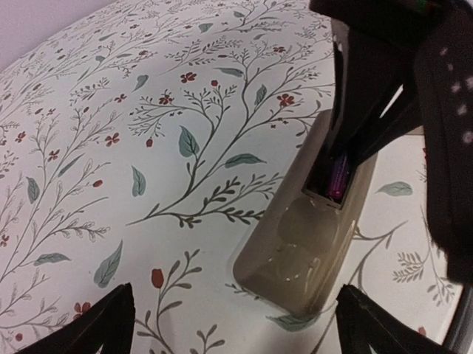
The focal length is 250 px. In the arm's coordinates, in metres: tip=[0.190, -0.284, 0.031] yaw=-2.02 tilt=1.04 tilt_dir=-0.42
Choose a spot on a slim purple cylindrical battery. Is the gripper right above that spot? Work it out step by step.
Slim purple cylindrical battery: at (341, 173)
Going straight down, the gripper lands at: (238, 305)
Offset right in the picture ≈ 0.056 m
Offset up in the picture ≈ 0.063 m
Picture right, in the arm's axes = (cos(yaw), sin(yaw)) = (cos(-2.02), sin(-2.02)) = (-0.434, -0.901)
Picture up, in the arm's axes = (-sin(yaw), cos(yaw)) = (0.901, -0.434)
Move = offset right × picture right + offset up × picture up = 0.056 × (-0.434, -0.901) + 0.063 × (0.901, -0.434) = (0.032, -0.078) m
New position = tip + move = (0.190, -0.284) + (0.032, -0.078) = (0.222, -0.362) m
Length of the move = √(0.032² + (-0.078)²) = 0.084 m
Lined up (within 0.02 m)? 0.084 ≥ 0.02, so no
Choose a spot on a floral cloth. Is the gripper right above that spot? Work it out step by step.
Floral cloth: at (157, 121)
Going straight down, the gripper lands at: (238, 305)
Offset right in the picture ≈ -0.066 m
Offset up in the picture ≈ 0.135 m
Picture right, in the arm's axes = (cos(yaw), sin(yaw)) = (cos(-2.02), sin(-2.02)) = (-0.434, -0.901)
Picture up, in the arm's axes = (-sin(yaw), cos(yaw)) = (0.901, -0.434)
Move = offset right × picture right + offset up × picture up = -0.066 × (-0.434, -0.901) + 0.135 × (0.901, -0.434) = (0.150, 0.001) m
New position = tip + move = (0.190, -0.284) + (0.150, 0.001) = (0.340, -0.283) m
Length of the move = √(0.150² + 0.001²) = 0.150 m
Lined up (within 0.02 m)? 0.150 ≥ 0.02, so no
